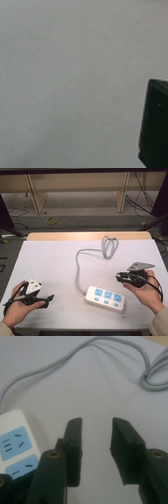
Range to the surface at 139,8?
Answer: From the lens, the surface at 139,8 is about 21.4 centimetres away.
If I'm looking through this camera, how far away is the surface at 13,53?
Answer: As far as I can tell, the surface at 13,53 is 18.6 centimetres from the camera.
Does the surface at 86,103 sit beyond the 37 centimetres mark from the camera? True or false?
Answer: False.
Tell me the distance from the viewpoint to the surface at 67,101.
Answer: The surface at 67,101 is at a depth of 17.7 centimetres.
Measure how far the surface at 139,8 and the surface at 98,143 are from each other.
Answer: A string stretched from the surface at 139,8 to the surface at 98,143 would measure 8.9 centimetres.
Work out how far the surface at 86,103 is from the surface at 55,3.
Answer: Between the surface at 86,103 and the surface at 55,3, the distance is 6.9 centimetres.
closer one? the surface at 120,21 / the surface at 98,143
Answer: Of the surface at 120,21 and the surface at 98,143, the camera is closer to the surface at 98,143.
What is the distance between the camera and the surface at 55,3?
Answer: The surface at 55,3 appears at a camera distance of 20.8 centimetres.
